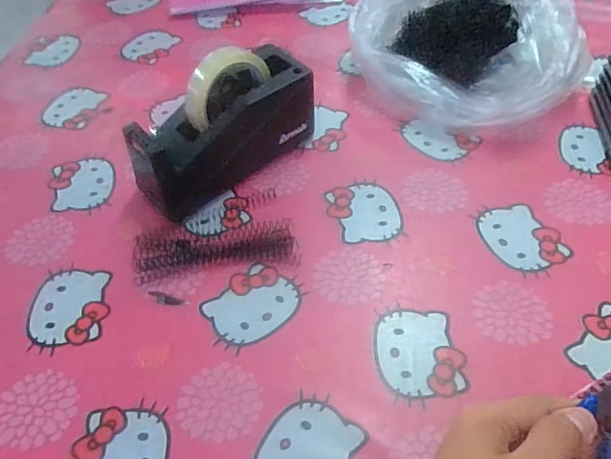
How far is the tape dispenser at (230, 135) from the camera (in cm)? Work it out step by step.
Endpoints: (135, 182), (313, 75)
Actual span ≈ 22.2 cm
Span in pixels = √((313 - 135)² + (182 - 75)²) = 208 px
Focal length ≈ 480 px
Distance = focal length · actual span / span in pixels = 480 · 22.2 / 208 = 51.2 cm
